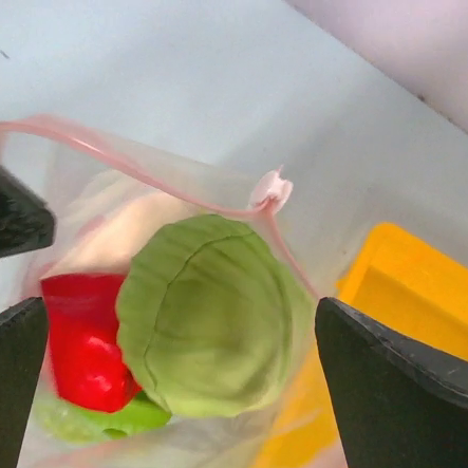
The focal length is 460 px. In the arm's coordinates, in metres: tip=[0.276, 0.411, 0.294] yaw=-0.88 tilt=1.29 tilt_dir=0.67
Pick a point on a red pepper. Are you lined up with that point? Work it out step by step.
Red pepper: at (96, 385)
Where the gripper would land if lowered straight down: (172, 337)
Error right in the image ≈ -0.036 m
Error up in the image ≈ -0.011 m
Image right, in the arm's axes = (cos(yaw), sin(yaw)) = (cos(-0.88), sin(-0.88)) = (0.637, -0.771)
Image up, in the arm's axes = (-sin(yaw), cos(yaw)) = (0.771, 0.637)
Move = error right × image right + error up × image up = -0.036 × (0.637, -0.771) + (-0.011) × (0.771, 0.637) = (-0.031, 0.021) m
Target = tip + move = (0.276, 0.411) + (-0.031, 0.021) = (0.245, 0.432) m
Distance to move = √((-0.031)² + 0.021²) = 0.037 m
Lined up (within 0.02 m)? 0.037 ≥ 0.02, so no
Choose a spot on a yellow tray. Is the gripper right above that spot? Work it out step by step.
Yellow tray: at (405, 284)
Where the gripper would land if lowered straight down: (172, 337)
Error right in the image ≈ 0.257 m
Error up in the image ≈ 0.116 m
Image right, in the arm's axes = (cos(yaw), sin(yaw)) = (cos(-0.88), sin(-0.88)) = (0.637, -0.771)
Image up, in the arm's axes = (-sin(yaw), cos(yaw)) = (0.771, 0.637)
Move = error right × image right + error up × image up = 0.257 × (0.637, -0.771) + 0.116 × (0.771, 0.637) = (0.253, -0.124) m
Target = tip + move = (0.276, 0.411) + (0.253, -0.124) = (0.529, 0.287) m
Distance to move = √(0.253² + (-0.124)²) = 0.282 m
Lined up (within 0.02 m)? 0.282 ≥ 0.02, so no
